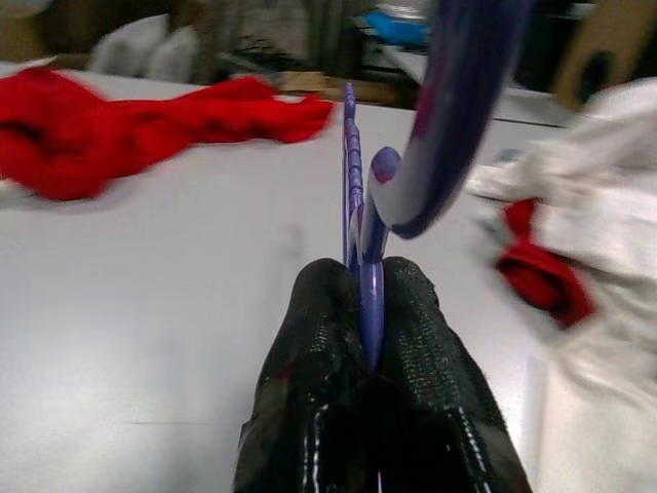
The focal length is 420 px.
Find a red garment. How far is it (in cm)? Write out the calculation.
Position in the image: (539, 274)
Edge pixels: (509, 281), (557, 256)
Apparent size = √((557 − 509)² + (281 − 256)²) = 54 px
Physical size ≈ 4.4 cm
Distance = focal length × physical size ÷ apparent size = 420 × 4.4 ÷ 54 = 34.2 cm
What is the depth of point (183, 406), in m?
0.23
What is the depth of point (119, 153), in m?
0.41
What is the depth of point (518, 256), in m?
0.36
